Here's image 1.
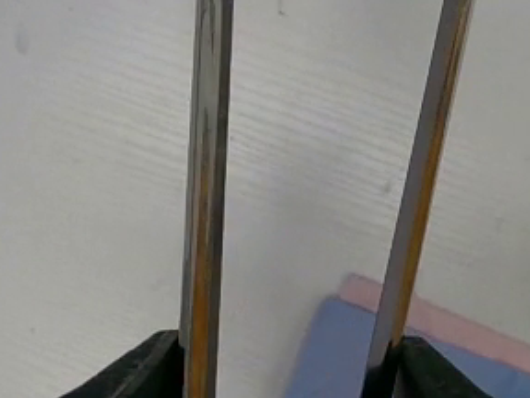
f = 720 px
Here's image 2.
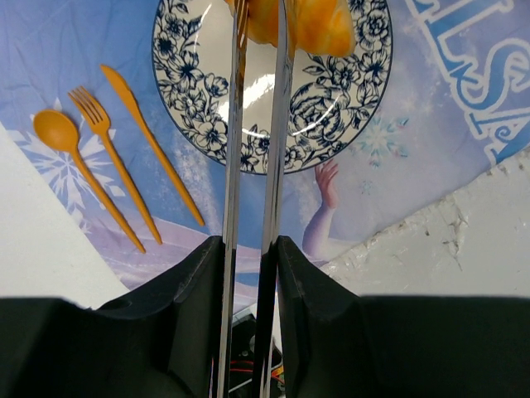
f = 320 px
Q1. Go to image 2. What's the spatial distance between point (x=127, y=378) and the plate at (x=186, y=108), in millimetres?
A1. 293

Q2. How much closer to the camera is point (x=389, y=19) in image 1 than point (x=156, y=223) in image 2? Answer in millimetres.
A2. 54

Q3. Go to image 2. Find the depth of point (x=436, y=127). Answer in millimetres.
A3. 314

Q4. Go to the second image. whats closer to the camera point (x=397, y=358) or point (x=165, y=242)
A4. point (x=397, y=358)

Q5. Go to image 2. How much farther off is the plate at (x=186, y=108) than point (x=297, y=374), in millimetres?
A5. 248

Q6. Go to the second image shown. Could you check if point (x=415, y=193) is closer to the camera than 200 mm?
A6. No.

